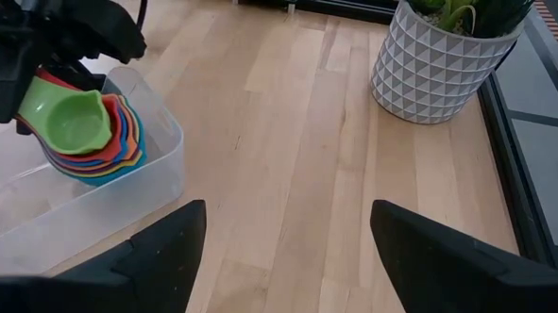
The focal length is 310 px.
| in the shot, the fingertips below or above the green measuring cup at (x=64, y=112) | below |
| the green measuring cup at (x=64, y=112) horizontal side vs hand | left |
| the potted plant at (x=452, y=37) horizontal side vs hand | right |
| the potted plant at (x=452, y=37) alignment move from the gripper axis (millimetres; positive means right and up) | [189, 73] |
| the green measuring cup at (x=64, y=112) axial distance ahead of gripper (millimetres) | 171 |
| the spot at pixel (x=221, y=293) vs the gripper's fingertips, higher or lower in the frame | lower |
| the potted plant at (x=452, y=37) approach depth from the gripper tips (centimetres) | 24.6 |
